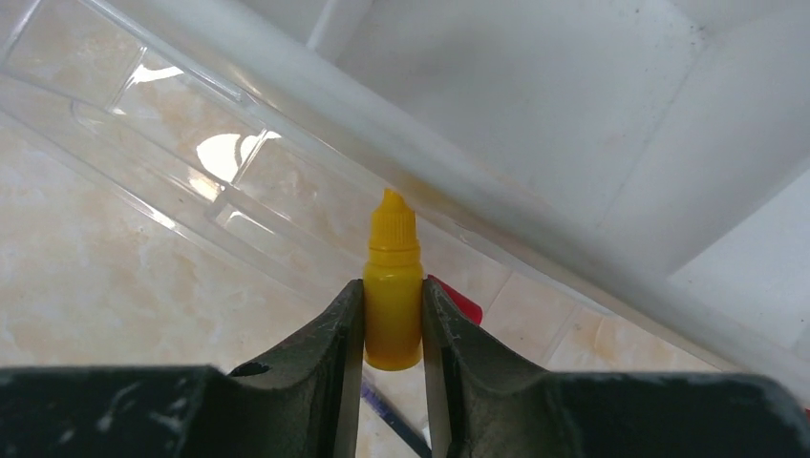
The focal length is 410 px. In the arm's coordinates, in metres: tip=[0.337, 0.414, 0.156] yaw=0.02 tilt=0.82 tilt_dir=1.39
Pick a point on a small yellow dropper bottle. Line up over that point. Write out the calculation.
Small yellow dropper bottle: pixel (393, 250)
Where the gripper would land: (394, 288)
Gap right in the picture ≈ -0.004 m
Gap up in the picture ≈ 0.015 m
Picture right, in the arm's axes = (cos(yaw), sin(yaw)) = (cos(0.02), sin(0.02)) = (1.000, 0.020)
Picture up, in the arm's axes = (-sin(yaw), cos(yaw)) = (-0.020, 1.000)
Move = gap right × picture right + gap up × picture up = -0.004 × (1.000, 0.020) + 0.015 × (-0.020, 1.000) = (-0.004, 0.015) m
Target = tip + move = (0.337, 0.414) + (-0.004, 0.015) = (0.333, 0.429) m
Distance to move = √((-0.004)² + 0.015²) = 0.016 m
Already lined up (within 0.02 m)? 0.016 < 0.02, so yes
